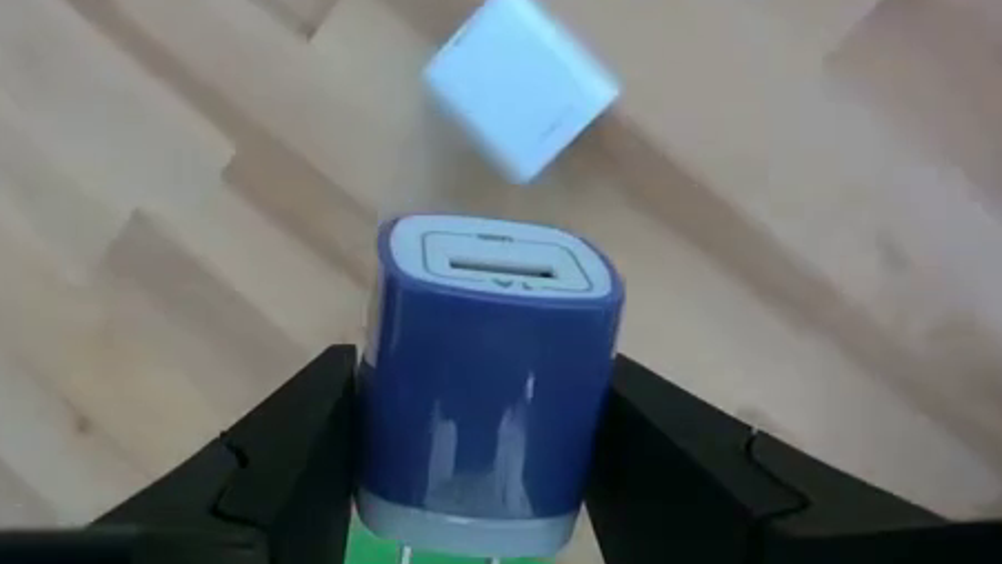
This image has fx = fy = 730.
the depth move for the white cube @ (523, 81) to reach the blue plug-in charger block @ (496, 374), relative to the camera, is closer
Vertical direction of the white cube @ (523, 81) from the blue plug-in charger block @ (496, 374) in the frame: up
